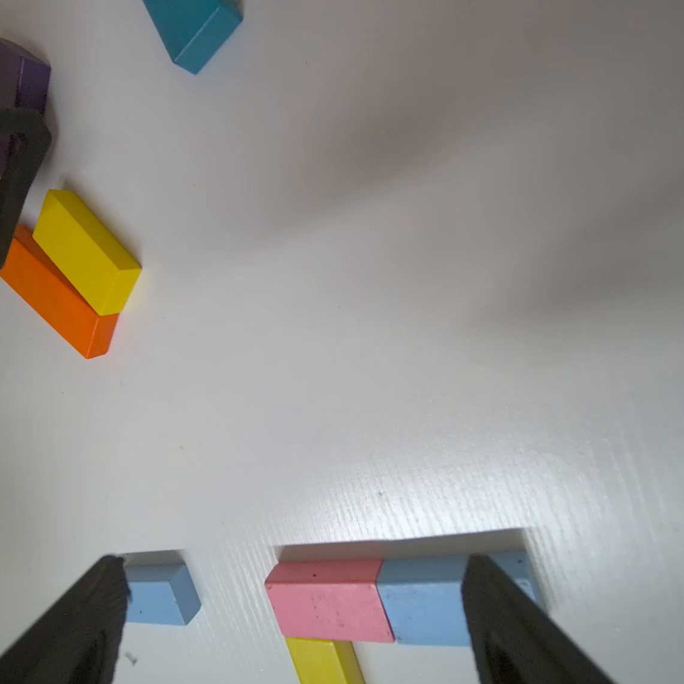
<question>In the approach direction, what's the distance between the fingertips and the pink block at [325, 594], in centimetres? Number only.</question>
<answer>5.6</answer>
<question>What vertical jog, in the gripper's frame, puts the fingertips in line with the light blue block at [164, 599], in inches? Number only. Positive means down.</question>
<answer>5.3</answer>
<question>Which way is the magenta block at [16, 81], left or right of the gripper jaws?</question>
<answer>left</answer>
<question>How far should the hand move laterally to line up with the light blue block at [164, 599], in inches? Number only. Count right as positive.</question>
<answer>-2.8</answer>
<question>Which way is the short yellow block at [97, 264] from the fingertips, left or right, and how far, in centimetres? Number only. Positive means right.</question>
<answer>-9.7</answer>
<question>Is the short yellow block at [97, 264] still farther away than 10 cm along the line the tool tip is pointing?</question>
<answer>yes</answer>
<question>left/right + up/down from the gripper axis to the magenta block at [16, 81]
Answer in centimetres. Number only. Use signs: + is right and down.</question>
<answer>-13.5, -11.2</answer>
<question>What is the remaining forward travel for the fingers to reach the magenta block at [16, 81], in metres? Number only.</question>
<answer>0.170</answer>
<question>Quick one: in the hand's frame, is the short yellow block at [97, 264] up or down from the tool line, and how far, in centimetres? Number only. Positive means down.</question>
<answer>-3.6</answer>
